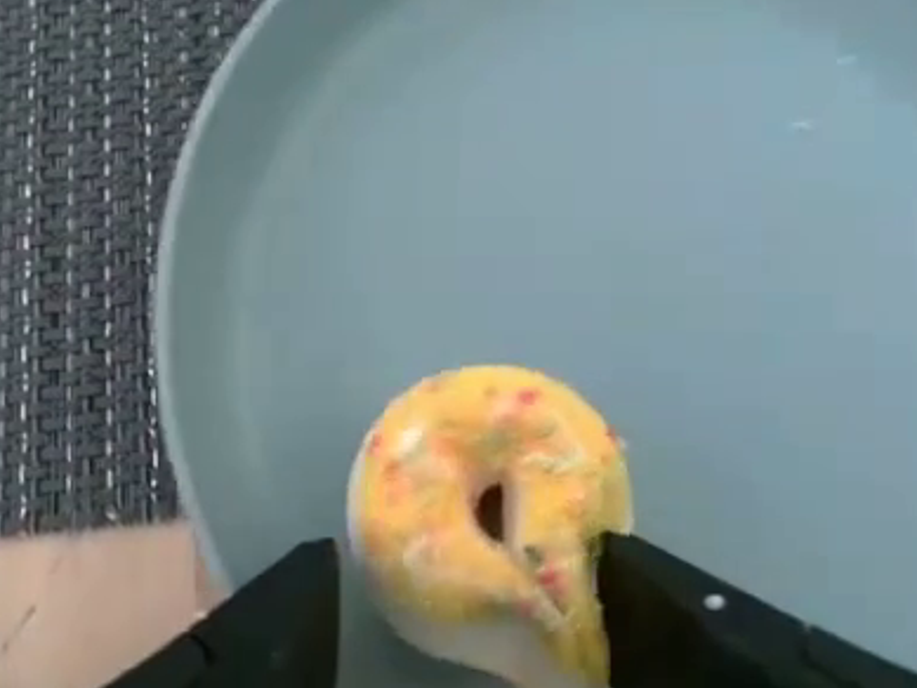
Before I do anything, I need to know how wide the yellow donut is. approximately 0.033 m
